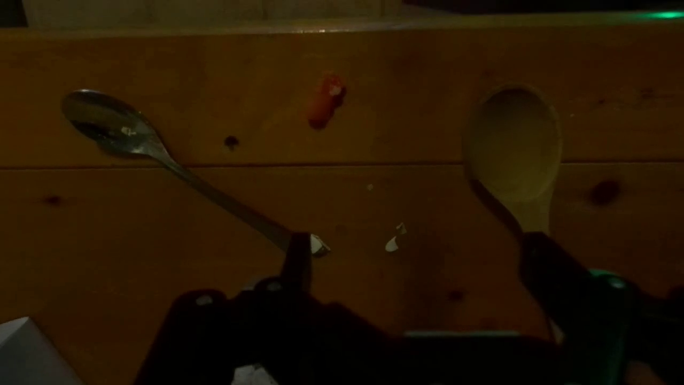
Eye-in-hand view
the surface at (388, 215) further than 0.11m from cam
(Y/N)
Y
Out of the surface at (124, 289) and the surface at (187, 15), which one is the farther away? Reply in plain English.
That would be the surface at (187, 15).
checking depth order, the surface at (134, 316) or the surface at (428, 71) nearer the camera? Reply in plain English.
The surface at (428, 71), I think.
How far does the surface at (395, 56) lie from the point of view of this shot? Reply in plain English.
Roughly 0.229m from the viewpoint.
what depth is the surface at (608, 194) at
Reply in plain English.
The surface at (608, 194) sits about 0.256m away.
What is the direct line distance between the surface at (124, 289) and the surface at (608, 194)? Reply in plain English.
The distance is about 0.356m.
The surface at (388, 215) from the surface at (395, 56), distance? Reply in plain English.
Around 0.103m.
